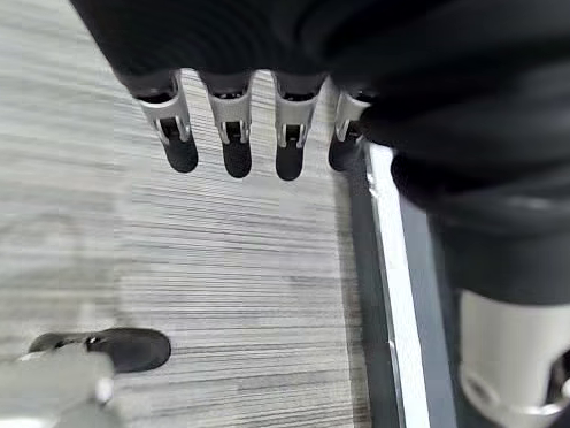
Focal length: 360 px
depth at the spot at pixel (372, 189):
25.8in.
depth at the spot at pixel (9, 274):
20.1in.
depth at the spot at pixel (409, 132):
2.7in.
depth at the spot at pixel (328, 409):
24.8in.
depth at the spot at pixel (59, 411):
9.7in.
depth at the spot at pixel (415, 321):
23.0in.
